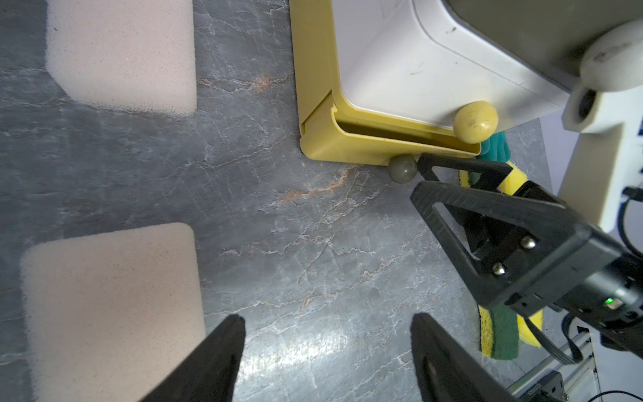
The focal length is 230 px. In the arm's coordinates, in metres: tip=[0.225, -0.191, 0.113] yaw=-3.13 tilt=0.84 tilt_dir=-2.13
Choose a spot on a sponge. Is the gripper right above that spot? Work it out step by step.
Sponge: pixel (112, 289)
Spot straight below the gripper: (258, 289)
Error right in the picture ≈ -0.086 m
Error up in the picture ≈ 0.009 m
Picture right, in the arm's axes = (cos(yaw), sin(yaw)) = (cos(-3.13), sin(-3.13)) = (-1.000, -0.012)
Picture up, in the arm's axes = (-sin(yaw), cos(yaw)) = (0.012, -1.000)
Move = error right × picture right + error up × picture up = -0.086 × (-1.000, -0.012) + 0.009 × (0.012, -1.000) = (0.086, -0.008) m
New position = tip + move = (0.225, -0.191) + (0.086, -0.008) = (0.311, -0.199) m
Distance to move = √(0.086² + (-0.008)²) = 0.086 m
Lined up (within 0.02 m)? 0.086 ≥ 0.02, so no
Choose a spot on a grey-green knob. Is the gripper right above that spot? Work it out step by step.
Grey-green knob: pixel (403, 165)
Spot straight below the gripper: (258, 289)
Error right in the picture ≈ 0.121 m
Error up in the picture ≈ 0.104 m
Picture right, in the arm's axes = (cos(yaw), sin(yaw)) = (cos(-3.13), sin(-3.13)) = (-1.000, -0.012)
Picture up, in the arm's axes = (-sin(yaw), cos(yaw)) = (0.012, -1.000)
Move = error right × picture right + error up × picture up = 0.121 × (-1.000, -0.012) + 0.104 × (0.012, -1.000) = (-0.120, -0.105) m
New position = tip + move = (0.225, -0.191) + (-0.120, -0.105) = (0.105, -0.296) m
Distance to move = √((-0.120)² + (-0.105)²) = 0.159 m
Lined up (within 0.02 m)? 0.159 ≥ 0.02, so no
